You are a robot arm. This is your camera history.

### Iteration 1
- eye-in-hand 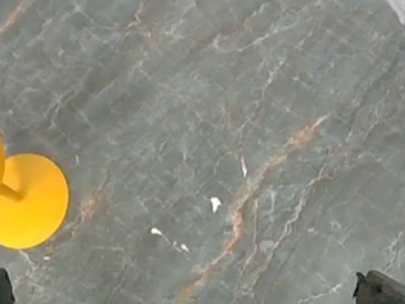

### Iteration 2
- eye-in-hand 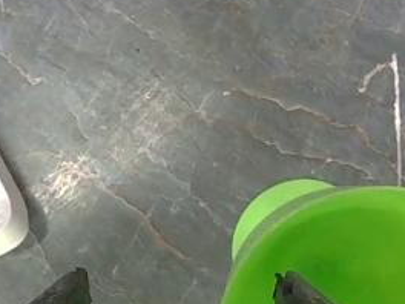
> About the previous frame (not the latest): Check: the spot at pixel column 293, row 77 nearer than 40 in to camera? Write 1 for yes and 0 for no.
1
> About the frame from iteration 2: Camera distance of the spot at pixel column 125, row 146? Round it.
13 in.
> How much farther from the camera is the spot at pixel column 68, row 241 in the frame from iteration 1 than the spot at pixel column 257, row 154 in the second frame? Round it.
5 in.
